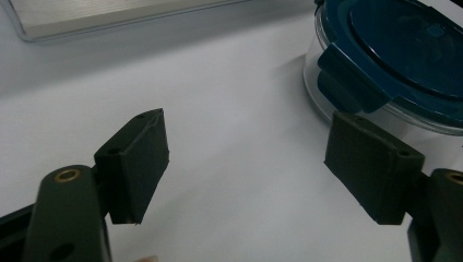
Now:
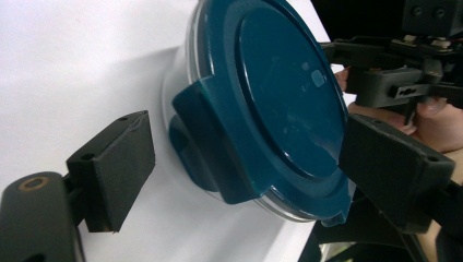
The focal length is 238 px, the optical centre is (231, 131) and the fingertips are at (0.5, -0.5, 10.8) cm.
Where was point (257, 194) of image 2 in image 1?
[388, 98]
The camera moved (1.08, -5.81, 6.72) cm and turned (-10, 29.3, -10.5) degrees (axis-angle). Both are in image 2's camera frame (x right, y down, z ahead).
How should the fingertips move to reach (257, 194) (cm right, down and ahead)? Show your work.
Same point in image 1: (388, 98)
Lens distortion: small
Without the rotation = (388, 98) rotated by (10, -29.3, 10.5) degrees = (257, 78)
Parallax in y = 78 − 194 = -116 px
Pixels from centre = 78 − 131 = -53 px
Depth = (focal length × move down − pixels from centre × move ahead) / parallax = (238 × (-5.81) − (-53) × 6.72) / (-116) = (-1382.78 − (-356.16)) / (-116) = -1026.62 / (-116) = 8.9 cm
Right of the camera = (x − centre x) × depth / focal length = (257 − 231) × 8.9 / 238 = 1.0 cm
Down from the camera = (y − centre y) × depth / focal length = (194 − 131) × 8.9 / 238 = 2.4 cm
Offset = (right, down, depth) − fingertips = (1.0, 2.4, 8.9) − (0.5, -0.5, 10.8) = (0.5, 2.9, -1.9) cm
Between the fingers? no
